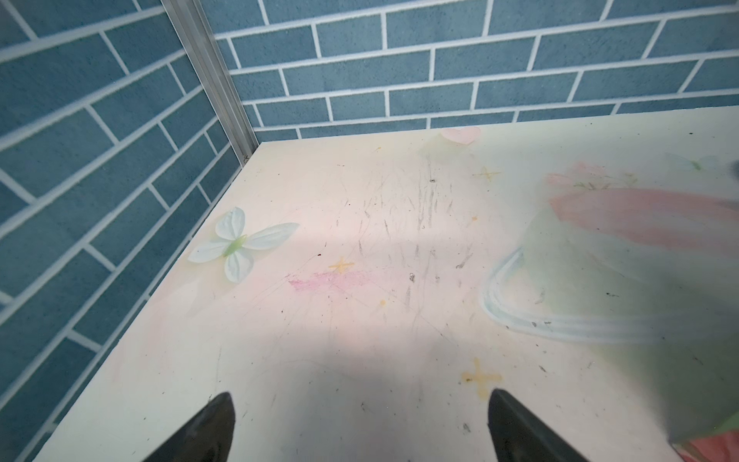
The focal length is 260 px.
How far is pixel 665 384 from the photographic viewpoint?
14.9 cm

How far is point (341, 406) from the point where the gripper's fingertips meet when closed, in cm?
8.3

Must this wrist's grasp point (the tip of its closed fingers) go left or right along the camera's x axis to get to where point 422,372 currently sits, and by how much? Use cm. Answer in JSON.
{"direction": "right", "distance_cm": 4.2}

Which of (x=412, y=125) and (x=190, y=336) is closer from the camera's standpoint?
(x=190, y=336)

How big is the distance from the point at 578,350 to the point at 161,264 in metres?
0.42

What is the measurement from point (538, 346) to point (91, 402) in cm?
32.3

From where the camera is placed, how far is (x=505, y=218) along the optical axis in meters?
0.25

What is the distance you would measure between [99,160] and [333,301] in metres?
0.27

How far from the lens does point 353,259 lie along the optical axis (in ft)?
0.80

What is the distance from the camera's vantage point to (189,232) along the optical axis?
36.1 centimetres

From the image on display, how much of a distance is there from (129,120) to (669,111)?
638 millimetres

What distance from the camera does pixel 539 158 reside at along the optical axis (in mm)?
298

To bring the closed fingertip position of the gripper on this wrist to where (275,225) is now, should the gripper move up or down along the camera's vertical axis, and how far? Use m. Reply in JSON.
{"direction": "up", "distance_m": 0.078}

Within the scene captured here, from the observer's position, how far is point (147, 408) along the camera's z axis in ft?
0.60

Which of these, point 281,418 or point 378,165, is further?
point 378,165

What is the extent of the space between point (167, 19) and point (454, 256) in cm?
43.2

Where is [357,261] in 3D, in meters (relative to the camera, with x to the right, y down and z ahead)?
(-0.003, 0.009, 0.240)

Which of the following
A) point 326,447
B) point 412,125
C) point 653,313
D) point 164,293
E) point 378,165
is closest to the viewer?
point 326,447

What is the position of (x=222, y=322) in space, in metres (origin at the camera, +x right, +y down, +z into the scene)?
(-0.117, 0.055, 0.220)

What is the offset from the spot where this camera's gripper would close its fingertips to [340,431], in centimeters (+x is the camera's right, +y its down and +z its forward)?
(-1.1, 5.0, 6.3)

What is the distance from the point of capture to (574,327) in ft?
0.58

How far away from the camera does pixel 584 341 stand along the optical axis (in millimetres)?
169

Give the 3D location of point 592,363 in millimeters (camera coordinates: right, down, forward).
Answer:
(145, 64, 161)

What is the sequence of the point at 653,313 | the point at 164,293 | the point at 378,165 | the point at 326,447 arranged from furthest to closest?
the point at 378,165, the point at 164,293, the point at 653,313, the point at 326,447

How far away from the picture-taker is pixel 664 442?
0.13m

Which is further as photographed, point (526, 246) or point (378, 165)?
point (378, 165)

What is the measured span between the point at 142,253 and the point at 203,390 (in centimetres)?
20.2
